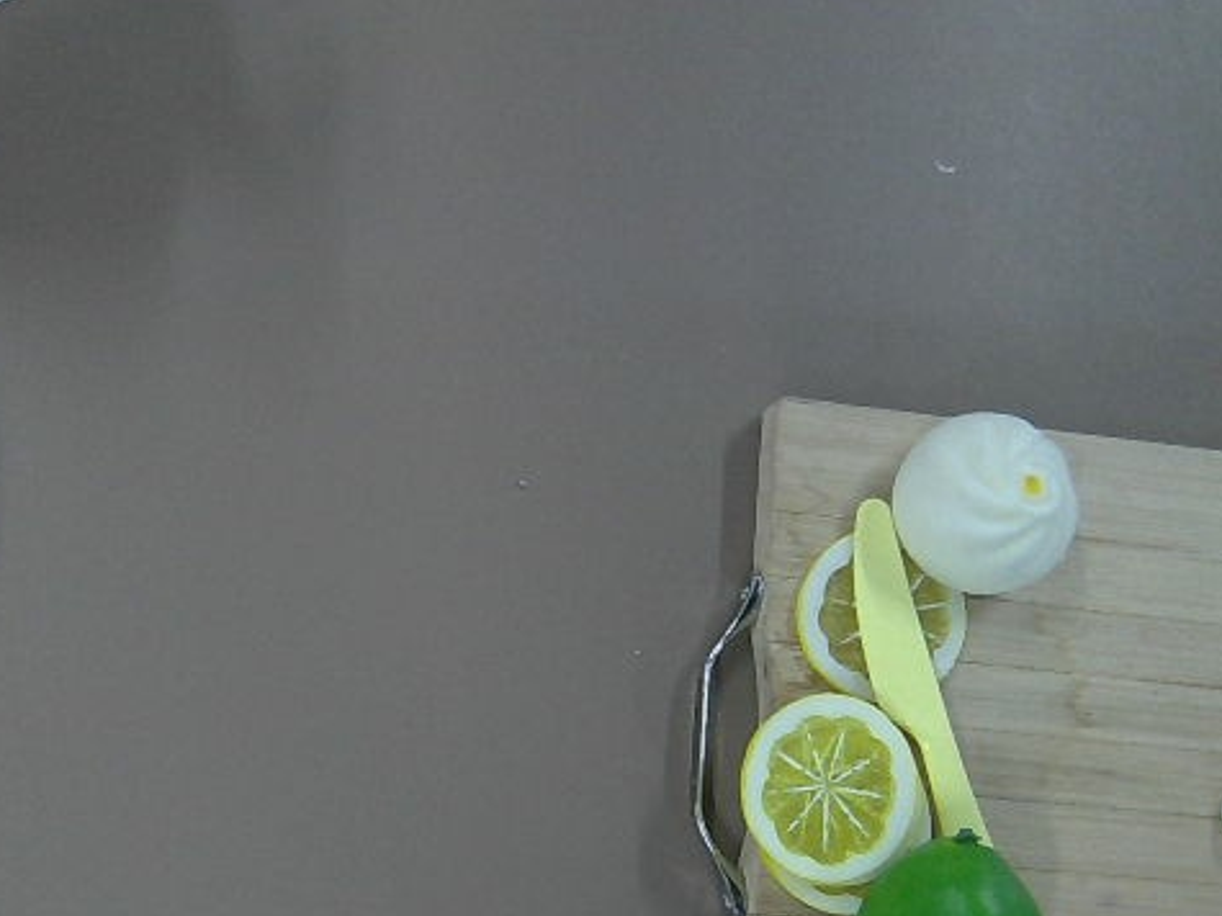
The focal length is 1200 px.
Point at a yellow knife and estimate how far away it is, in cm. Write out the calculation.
Pixel: (896, 641)
Edges: (872, 688), (932, 670)
Apparent size = √((932 − 872)² + (688 − 670)²) = 63 px
True size ≈ 2.1 cm
Distance from the camera = focal length × true size ÷ apparent size = 1200 × 2.1 ÷ 63 = 40.0 cm
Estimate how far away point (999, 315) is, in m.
0.435
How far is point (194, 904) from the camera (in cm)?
37.9
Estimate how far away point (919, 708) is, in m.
0.387
